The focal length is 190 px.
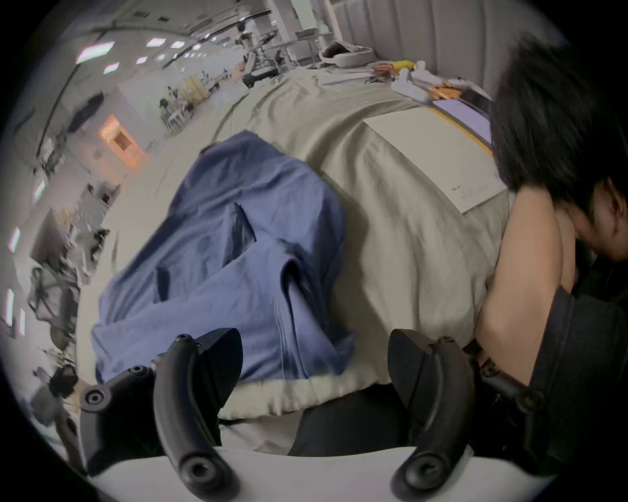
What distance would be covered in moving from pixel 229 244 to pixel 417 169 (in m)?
0.230

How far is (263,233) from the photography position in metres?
0.184

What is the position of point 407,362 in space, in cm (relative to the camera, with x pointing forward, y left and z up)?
(7.8, -4.9, -5.8)

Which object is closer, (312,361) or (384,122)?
(312,361)

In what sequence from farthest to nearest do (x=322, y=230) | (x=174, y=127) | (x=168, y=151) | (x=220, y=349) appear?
(x=174, y=127) → (x=168, y=151) → (x=322, y=230) → (x=220, y=349)

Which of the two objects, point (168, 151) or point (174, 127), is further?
point (174, 127)

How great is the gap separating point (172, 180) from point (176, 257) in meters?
0.307

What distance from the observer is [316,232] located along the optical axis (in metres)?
0.153

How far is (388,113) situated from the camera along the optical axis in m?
0.245

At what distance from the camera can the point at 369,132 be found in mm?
231

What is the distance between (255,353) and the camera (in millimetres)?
135

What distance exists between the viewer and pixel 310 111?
0.307 m

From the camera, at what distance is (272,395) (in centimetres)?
12.6

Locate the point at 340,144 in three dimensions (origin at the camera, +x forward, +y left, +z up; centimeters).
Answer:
(23.1, -3.7, 14.9)

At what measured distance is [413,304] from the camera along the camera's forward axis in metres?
0.130

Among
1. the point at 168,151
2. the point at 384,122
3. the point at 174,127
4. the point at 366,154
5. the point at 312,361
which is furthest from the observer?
the point at 174,127

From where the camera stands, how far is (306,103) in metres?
0.335

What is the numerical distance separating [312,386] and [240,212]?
194 millimetres

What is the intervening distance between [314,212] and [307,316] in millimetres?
89

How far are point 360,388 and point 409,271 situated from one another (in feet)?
0.337

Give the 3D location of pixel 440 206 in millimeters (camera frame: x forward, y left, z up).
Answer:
(156, -127, 45)

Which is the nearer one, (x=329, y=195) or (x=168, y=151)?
(x=329, y=195)
